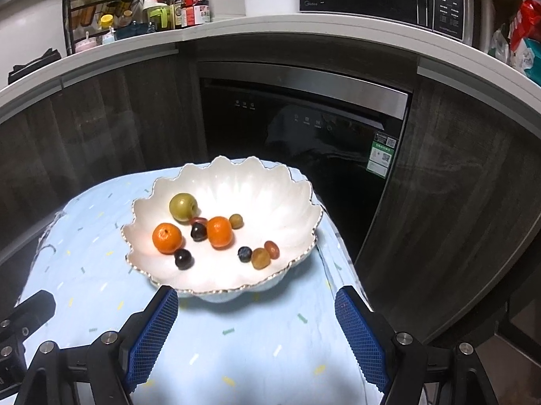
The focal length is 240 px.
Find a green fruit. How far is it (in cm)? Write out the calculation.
Pixel: (183, 206)
Endpoints: (172, 197), (194, 217)
Size in pixels = √((194 - 172)² + (217 - 197)²) = 30 px
True size ≈ 4.9 cm
Distance = focal length · true size / size in pixels = 240 · 4.9 / 30 = 39.2 cm
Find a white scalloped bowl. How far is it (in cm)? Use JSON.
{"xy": [253, 189], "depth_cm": 42.7}
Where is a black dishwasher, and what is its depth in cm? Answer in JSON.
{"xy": [304, 127], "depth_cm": 49.7}
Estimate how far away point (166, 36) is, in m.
0.502
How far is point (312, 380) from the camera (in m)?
0.214
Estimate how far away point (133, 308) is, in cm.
28.8
